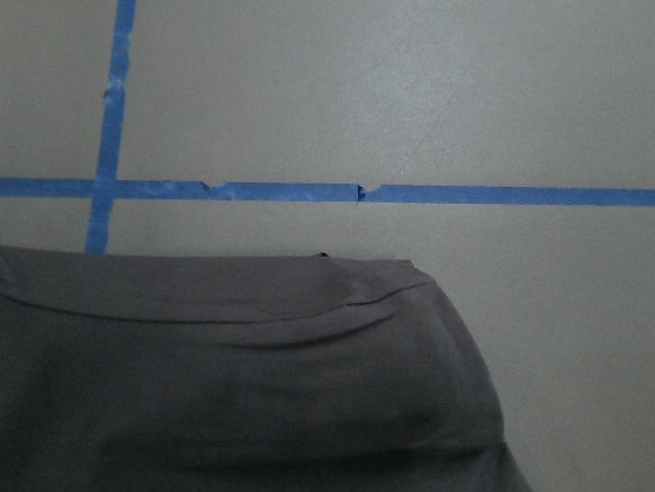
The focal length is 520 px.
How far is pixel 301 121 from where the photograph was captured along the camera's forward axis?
0.277 meters

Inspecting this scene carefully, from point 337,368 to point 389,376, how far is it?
0.024m

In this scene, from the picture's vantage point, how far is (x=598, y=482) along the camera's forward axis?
0.766 feet

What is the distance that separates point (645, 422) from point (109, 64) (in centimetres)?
32.2

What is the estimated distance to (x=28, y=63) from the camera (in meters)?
0.272

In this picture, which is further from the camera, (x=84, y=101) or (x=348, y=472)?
(x=84, y=101)

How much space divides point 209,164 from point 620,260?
0.710 ft

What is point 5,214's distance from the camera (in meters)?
0.244

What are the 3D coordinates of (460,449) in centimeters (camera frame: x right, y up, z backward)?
(5.8, -8.9, -22.9)

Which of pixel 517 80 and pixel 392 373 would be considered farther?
pixel 517 80

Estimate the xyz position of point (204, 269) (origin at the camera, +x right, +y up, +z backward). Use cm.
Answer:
(-5.9, -1.1, -24.7)

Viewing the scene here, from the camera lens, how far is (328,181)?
0.876ft

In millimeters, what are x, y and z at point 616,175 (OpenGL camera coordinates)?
(158, 39, -285)

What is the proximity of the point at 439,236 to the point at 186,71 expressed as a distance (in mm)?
161

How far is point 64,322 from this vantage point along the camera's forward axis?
9.36 inches

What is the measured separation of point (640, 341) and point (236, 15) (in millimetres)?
275

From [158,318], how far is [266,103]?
12.5cm

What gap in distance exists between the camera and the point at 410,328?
0.802 feet

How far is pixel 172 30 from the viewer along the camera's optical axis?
28.8 centimetres

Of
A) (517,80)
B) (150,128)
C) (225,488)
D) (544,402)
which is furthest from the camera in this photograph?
(517,80)

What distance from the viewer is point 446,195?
0.889 ft

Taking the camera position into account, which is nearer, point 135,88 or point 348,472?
point 348,472

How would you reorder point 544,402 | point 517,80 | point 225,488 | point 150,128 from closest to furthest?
point 225,488 → point 544,402 → point 150,128 → point 517,80
